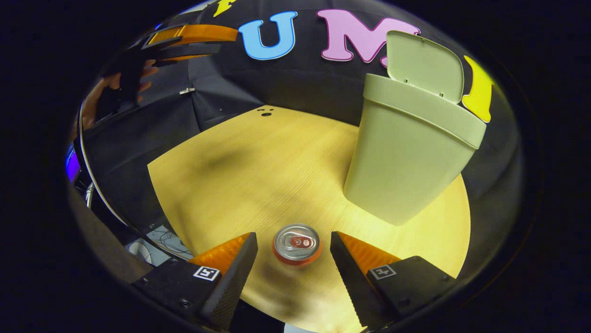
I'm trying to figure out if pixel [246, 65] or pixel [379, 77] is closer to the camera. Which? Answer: pixel [379, 77]
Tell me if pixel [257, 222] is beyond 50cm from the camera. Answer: no
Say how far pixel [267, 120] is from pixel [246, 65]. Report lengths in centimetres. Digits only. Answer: 38.0
